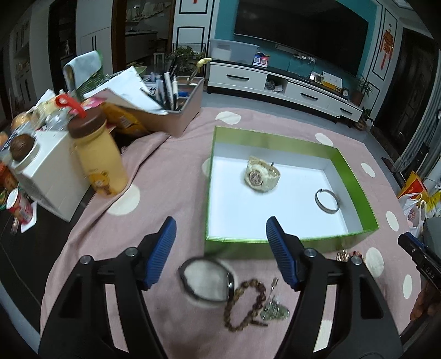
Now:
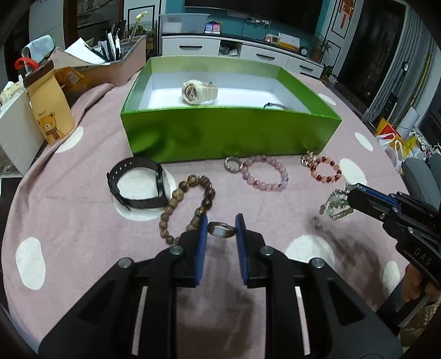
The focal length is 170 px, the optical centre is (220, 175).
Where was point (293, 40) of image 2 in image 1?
[336, 80]
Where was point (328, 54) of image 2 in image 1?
[368, 96]
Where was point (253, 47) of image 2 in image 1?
[298, 85]
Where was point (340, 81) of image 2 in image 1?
[376, 125]
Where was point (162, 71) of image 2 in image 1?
[226, 142]
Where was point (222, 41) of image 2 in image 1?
[269, 75]
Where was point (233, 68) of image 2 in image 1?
[294, 148]
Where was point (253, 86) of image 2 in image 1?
[308, 165]
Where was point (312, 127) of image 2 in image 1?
[354, 238]
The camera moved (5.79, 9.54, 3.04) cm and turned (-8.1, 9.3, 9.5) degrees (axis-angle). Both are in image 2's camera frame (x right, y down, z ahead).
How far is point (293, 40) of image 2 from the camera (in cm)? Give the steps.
In image 1: (336, 80)
Lens distortion: too large to triangulate
Depth ~ 153.6 cm
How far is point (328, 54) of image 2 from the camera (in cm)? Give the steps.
In image 1: (368, 96)
Lens distortion: too large to triangulate
Depth ~ 165.6 cm
